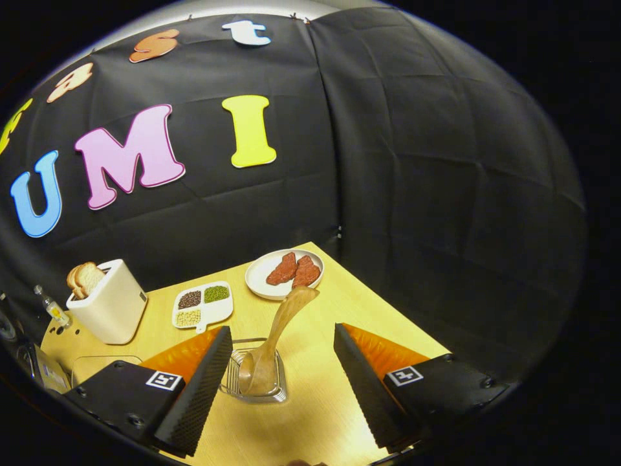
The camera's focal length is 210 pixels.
* **point (131, 323)/point (338, 123) closer to camera:** Point (131, 323).
* **point (433, 283) depth (from camera):** 69 cm.
* **lens-to-point (158, 130) distance:** 43 cm.
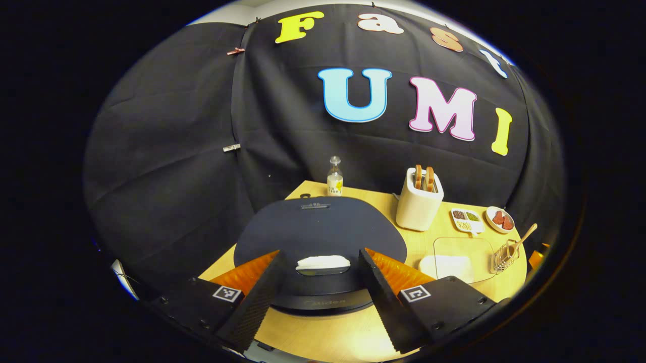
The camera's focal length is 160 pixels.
* **point (344, 97)/point (296, 146) closer to camera:** Point (344, 97).
* **point (364, 92) depth (from camera):** 57 cm.
* **lens-to-point (189, 184) distance:** 57 cm.
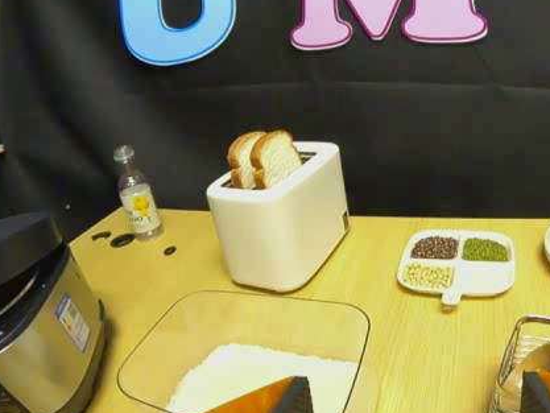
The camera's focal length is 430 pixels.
* **point (78, 90)/point (318, 297) closer to camera:** Point (318, 297).
* **point (191, 129) depth (from camera):** 89 cm.
* **lens-to-point (321, 356) distance:** 42 cm.
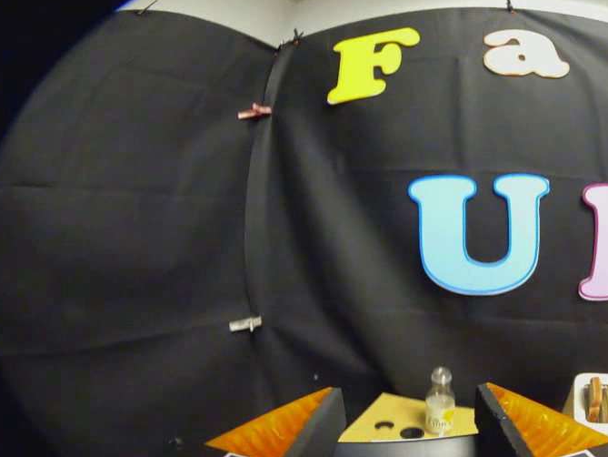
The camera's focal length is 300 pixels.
* **point (343, 145)/point (400, 238) closer to camera:** Point (400, 238).
* **point (371, 250) depth (from camera):** 72 cm.
* **lens-to-point (295, 449) distance:** 8 cm.
